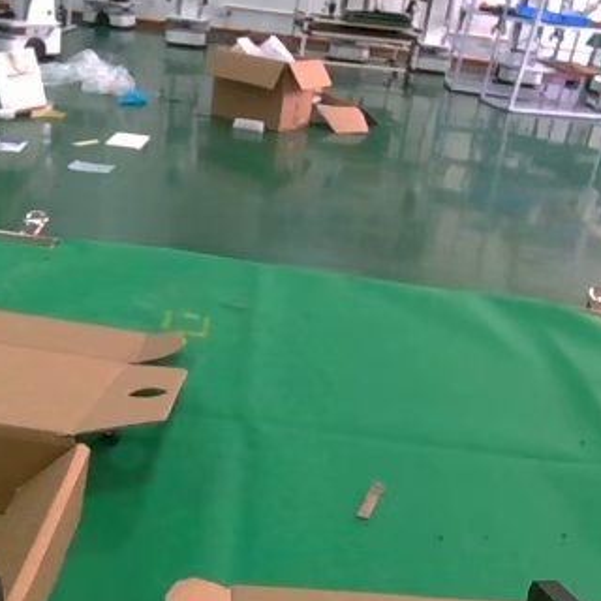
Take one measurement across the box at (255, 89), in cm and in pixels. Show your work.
Actual span ~ 57.1 cm
Endpoints: (214, 84), (314, 98)
Span in pixels = sqrt((314 - 214)**2 + (98 - 84)**2) = 101 px
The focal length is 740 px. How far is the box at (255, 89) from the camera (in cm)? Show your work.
Depth = focal length * actual span / span in pixels = 740 * 57.1 / 101 = 418.4 cm
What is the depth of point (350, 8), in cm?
531.2
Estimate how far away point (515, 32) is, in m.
5.095
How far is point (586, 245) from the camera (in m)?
3.175
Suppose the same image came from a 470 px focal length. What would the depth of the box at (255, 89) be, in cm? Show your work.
Depth = focal length * actual span / span in pixels = 470 * 57.1 / 101 = 265.7 cm
